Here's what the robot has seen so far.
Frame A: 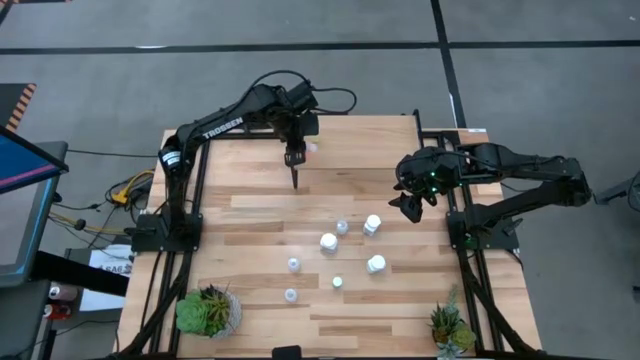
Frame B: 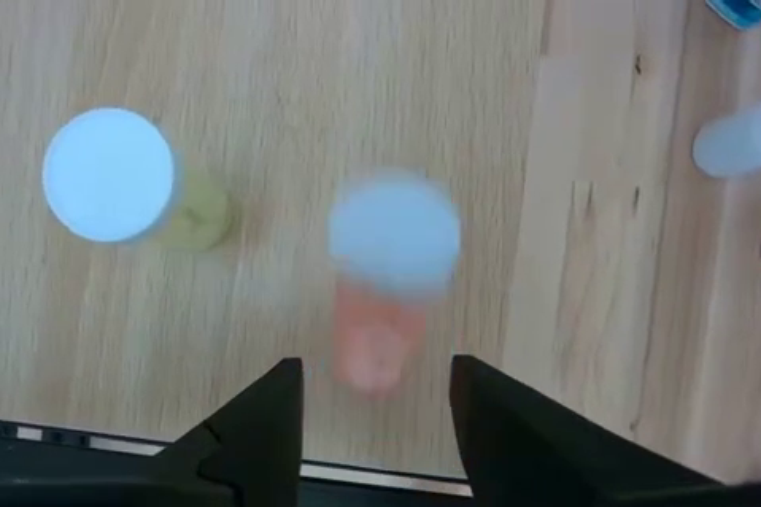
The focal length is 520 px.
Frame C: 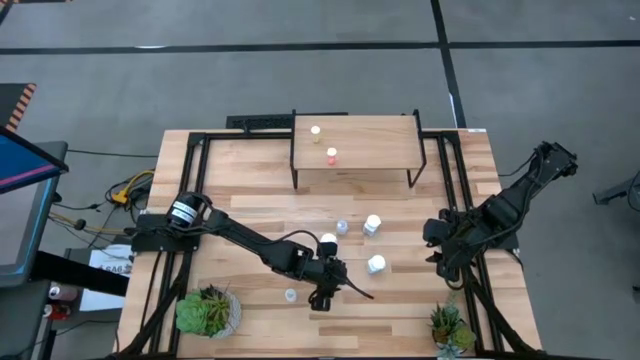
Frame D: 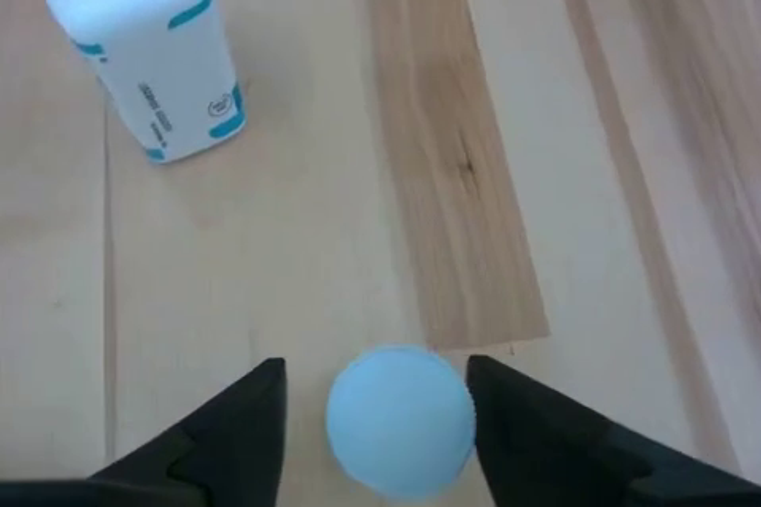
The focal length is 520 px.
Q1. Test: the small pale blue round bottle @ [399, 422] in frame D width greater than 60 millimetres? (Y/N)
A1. N

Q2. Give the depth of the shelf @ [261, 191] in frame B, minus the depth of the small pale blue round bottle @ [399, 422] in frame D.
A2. 73 millimetres

